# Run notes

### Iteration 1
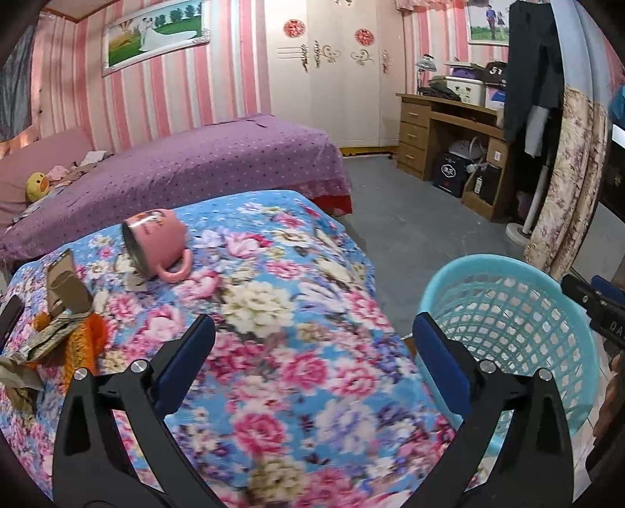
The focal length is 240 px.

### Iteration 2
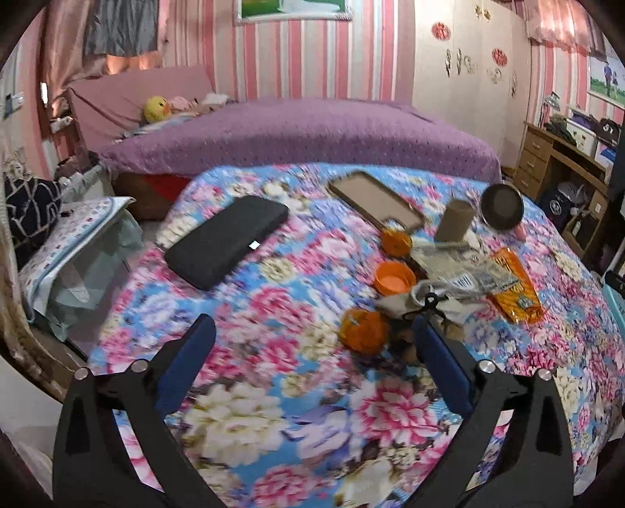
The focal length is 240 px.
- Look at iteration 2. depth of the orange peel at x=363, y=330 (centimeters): 16.4
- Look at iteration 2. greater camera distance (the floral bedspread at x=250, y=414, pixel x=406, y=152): pixel x=406, y=152
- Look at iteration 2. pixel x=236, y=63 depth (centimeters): 212.8
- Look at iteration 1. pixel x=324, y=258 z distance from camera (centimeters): 27.1
